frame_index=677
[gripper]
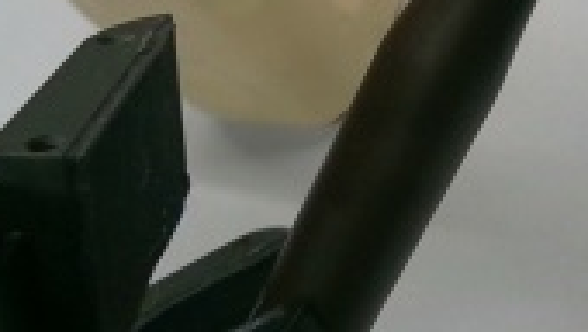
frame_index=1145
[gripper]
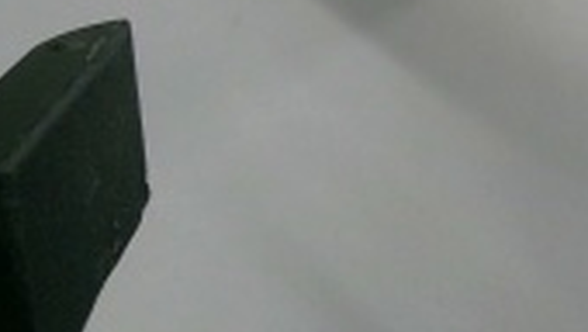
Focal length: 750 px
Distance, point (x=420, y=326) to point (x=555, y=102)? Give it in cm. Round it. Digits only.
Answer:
8
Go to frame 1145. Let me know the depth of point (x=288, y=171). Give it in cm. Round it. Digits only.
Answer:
21
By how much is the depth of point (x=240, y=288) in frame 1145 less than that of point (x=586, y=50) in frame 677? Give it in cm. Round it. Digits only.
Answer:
5
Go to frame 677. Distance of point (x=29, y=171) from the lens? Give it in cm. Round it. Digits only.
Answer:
7
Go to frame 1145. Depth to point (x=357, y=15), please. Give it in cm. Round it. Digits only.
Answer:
23
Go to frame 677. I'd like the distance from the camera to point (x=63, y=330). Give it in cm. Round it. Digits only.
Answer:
8
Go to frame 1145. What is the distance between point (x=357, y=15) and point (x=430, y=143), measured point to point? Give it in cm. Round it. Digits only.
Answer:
5
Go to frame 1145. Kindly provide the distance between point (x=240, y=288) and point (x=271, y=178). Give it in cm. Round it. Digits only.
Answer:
3
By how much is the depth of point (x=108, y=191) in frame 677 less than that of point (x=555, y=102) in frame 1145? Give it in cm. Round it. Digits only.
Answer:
13
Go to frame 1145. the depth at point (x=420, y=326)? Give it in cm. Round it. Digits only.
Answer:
18
